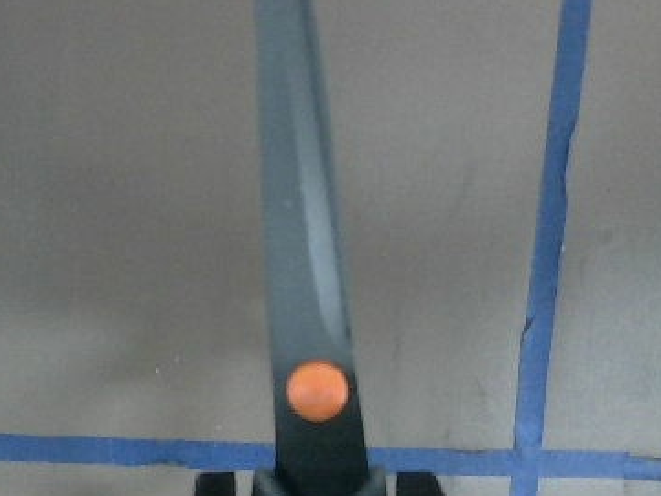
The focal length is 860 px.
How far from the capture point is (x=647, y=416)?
1.007 ft

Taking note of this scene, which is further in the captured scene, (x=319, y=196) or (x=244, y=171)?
(x=244, y=171)

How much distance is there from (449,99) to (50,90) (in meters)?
0.128

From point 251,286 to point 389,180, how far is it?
5.7 cm

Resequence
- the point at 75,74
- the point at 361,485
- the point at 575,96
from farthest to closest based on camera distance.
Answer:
1. the point at 575,96
2. the point at 75,74
3. the point at 361,485

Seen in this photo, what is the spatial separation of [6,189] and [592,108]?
19.2cm

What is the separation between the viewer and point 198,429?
11.26 inches

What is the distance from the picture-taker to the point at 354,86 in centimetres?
28.1

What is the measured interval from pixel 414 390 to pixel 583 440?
0.063m

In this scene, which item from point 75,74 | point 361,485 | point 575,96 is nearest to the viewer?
point 361,485

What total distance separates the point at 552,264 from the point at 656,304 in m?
0.040

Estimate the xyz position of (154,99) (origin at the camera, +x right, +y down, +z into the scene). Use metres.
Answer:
(-0.056, -0.047, 0.274)

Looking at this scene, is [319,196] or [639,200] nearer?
[319,196]

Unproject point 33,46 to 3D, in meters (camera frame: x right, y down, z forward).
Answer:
(-0.093, -0.063, 0.267)

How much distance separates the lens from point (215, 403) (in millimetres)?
286

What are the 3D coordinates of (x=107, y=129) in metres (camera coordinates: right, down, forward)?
(-0.071, -0.038, 0.273)

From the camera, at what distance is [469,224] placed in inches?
11.46

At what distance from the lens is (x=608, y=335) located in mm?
302

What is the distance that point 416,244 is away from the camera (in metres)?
0.289

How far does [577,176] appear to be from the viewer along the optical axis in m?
0.294

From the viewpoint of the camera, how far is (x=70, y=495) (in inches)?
11.12

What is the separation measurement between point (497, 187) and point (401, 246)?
37 millimetres

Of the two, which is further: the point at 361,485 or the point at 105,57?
the point at 105,57
